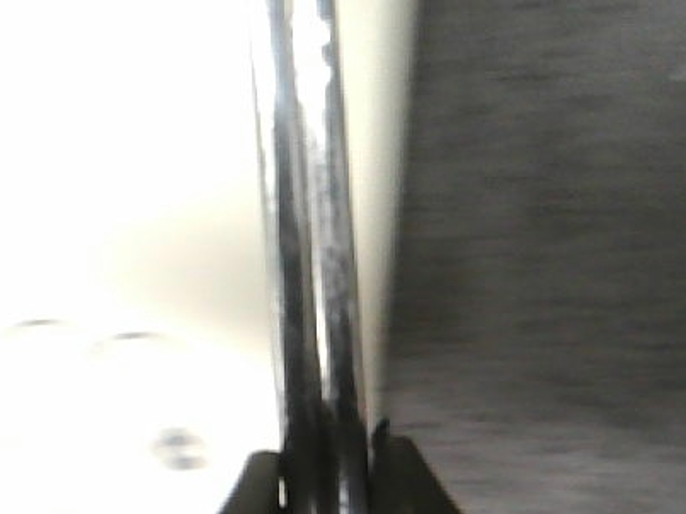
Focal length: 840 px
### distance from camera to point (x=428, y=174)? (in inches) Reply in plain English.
7in.

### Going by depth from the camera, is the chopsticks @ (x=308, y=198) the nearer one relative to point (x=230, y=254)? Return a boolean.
True

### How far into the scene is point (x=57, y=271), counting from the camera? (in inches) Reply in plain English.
Estimated at 7in.

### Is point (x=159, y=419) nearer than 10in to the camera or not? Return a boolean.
True

